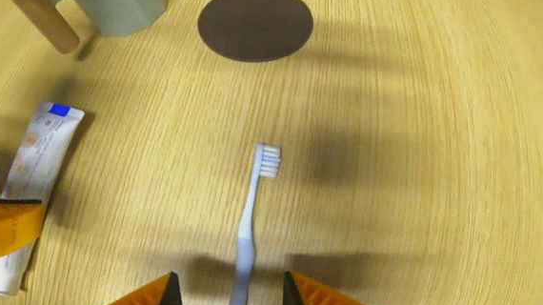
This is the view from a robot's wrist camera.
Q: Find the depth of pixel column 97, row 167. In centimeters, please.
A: 17.0
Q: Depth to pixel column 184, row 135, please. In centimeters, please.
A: 17.8
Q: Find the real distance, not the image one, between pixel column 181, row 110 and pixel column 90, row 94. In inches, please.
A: 2.9
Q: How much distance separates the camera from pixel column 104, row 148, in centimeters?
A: 17.4
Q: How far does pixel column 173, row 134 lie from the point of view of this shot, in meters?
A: 0.178
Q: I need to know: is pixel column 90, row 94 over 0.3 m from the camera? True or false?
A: false
